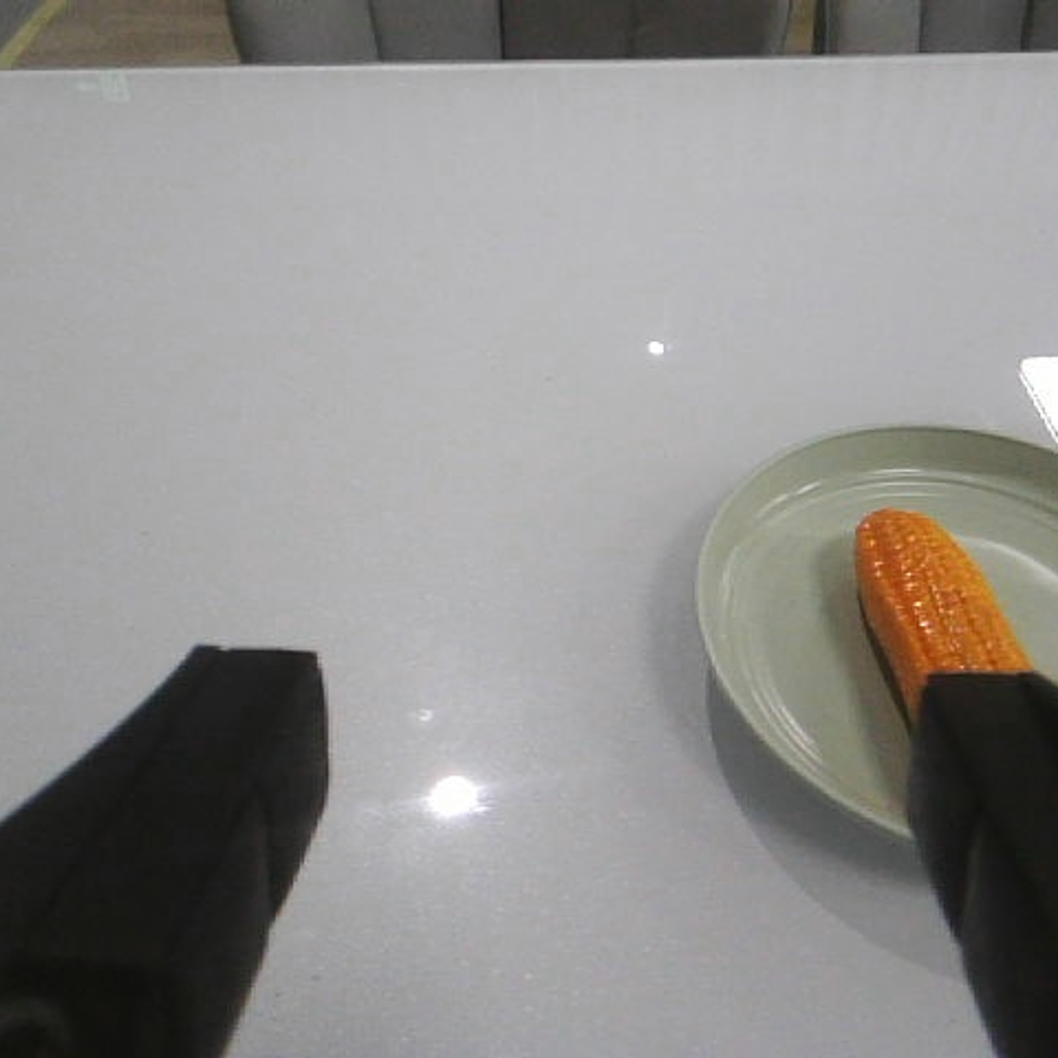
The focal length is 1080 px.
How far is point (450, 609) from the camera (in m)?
0.413
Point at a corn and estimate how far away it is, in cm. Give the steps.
Location: (933, 616)
Edges: (872, 625), (985, 575)
Apparent size = sqrt((985 - 872)^2 + (625 - 575)^2) = 124 px
Physical size: about 4.2 cm
Depth = focal length * physical size / apparent size = 1080 * 4.2 / 124 = 36.6 cm
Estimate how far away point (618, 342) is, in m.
0.545
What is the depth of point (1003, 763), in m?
0.092
